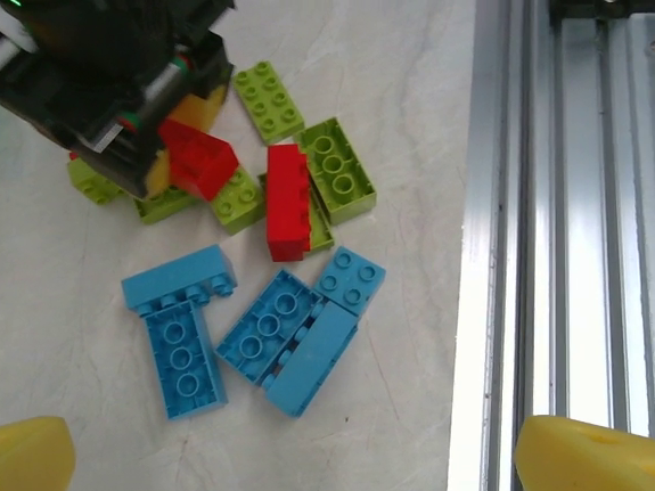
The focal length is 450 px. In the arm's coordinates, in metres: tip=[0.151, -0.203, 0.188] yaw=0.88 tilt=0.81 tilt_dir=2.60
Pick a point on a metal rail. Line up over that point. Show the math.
Metal rail: pixel (559, 325)
Going straight down, the gripper lands at: (340, 435)
Error right in the picture ≈ 0.131 m
Error up in the picture ≈ 0.059 m
Picture right, in the arm's axes = (cos(yaw), sin(yaw)) = (cos(0.88), sin(0.88)) = (0.637, 0.771)
Picture up, in the arm's axes = (-sin(yaw), cos(yaw)) = (-0.771, 0.637)
Move = error right × picture right + error up × picture up = 0.131 × (0.637, 0.771) + 0.059 × (-0.771, 0.637) = (0.038, 0.139) m
Target = tip + move = (0.151, -0.203) + (0.038, 0.139) = (0.189, -0.064) m
Length of the move = √(0.038² + 0.139²) = 0.144 m
Lined up to begin with (within 0.02 m)? 0.144 ≥ 0.02, so no
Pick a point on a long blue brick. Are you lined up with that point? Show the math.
Long blue brick: pixel (318, 344)
Going straight down, the gripper lands at: (340, 435)
Error right in the picture ≈ -0.008 m
Error up in the picture ≈ 0.047 m
Picture right, in the arm's axes = (cos(yaw), sin(yaw)) = (cos(0.88), sin(0.88)) = (0.637, 0.771)
Picture up, in the arm's axes = (-sin(yaw), cos(yaw)) = (-0.771, 0.637)
Move = error right × picture right + error up × picture up = -0.008 × (0.637, 0.771) + 0.047 × (-0.771, 0.637) = (-0.041, 0.024) m
Target = tip + move = (0.151, -0.203) + (-0.041, 0.024) = (0.110, -0.179) m
Length of the move = √((-0.041)² + 0.024²) = 0.048 m
Lined up (within 0.02 m)? 0.048 ≥ 0.02, so no
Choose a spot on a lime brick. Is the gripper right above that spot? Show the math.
Lime brick: pixel (276, 116)
Going straight down, the gripper lands at: (340, 435)
Error right in the picture ≈ -0.034 m
Error up in the picture ≈ 0.212 m
Picture right, in the arm's axes = (cos(yaw), sin(yaw)) = (cos(0.88), sin(0.88)) = (0.637, 0.771)
Picture up, in the arm's axes = (-sin(yaw), cos(yaw)) = (-0.771, 0.637)
Move = error right × picture right + error up × picture up = -0.034 × (0.637, 0.771) + 0.212 × (-0.771, 0.637) = (-0.185, 0.109) m
Target = tip + move = (0.151, -0.203) + (-0.185, 0.109) = (-0.034, -0.094) m
Length of the move = √((-0.185)² + 0.109²) = 0.215 m
Lined up (within 0.02 m)? 0.215 ≥ 0.02, so no
